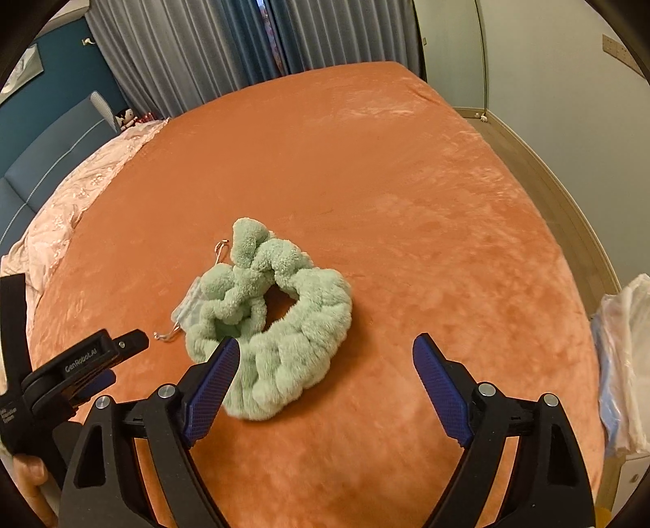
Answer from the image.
Answer this for the image: pixel (489, 84) closer to the camera than the orange bedspread at (406, 203)?
No.
Find out if pixel (143, 325) is farther than 6 in from the camera
Yes.
distance from camera to the fluffy mint-green headband at (280, 321), in inches?
7.2
